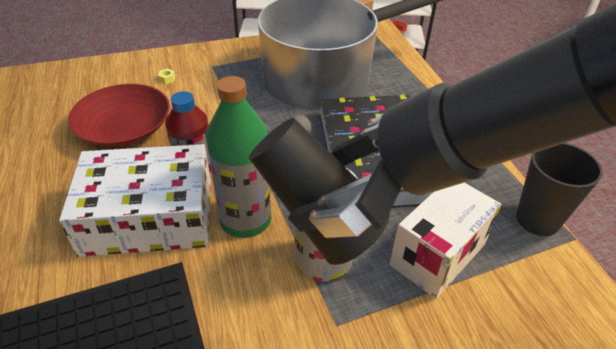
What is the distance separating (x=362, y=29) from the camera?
2.965 feet

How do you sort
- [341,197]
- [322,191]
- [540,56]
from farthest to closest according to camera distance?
[322,191] → [341,197] → [540,56]

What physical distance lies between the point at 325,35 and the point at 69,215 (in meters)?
0.58

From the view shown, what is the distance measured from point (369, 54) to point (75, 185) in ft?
1.61

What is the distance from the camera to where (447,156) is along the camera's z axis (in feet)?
0.96

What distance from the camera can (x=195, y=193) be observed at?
0.61 metres

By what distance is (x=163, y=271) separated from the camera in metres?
0.59

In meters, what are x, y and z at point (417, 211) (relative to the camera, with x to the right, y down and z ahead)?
(0.127, 0.043, 0.581)

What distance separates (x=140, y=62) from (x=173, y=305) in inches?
21.76

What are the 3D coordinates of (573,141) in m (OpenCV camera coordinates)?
(1.012, -0.126, 1.911)

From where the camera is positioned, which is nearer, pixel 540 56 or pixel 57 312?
pixel 540 56

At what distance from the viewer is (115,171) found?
0.63 metres

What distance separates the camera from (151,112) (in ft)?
2.71

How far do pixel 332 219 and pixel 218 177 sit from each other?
0.946 ft

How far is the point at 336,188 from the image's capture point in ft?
1.28

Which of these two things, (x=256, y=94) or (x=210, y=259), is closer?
(x=210, y=259)

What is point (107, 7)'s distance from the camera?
2.64 metres

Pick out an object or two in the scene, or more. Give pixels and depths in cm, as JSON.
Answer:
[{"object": "box", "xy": [138, 201], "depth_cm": 59.8}, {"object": "bottle", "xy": [234, 164], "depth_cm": 56.0}, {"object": "pot", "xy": [321, 30], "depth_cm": 95.6}, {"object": "bowl", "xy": [119, 114], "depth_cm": 82.6}]
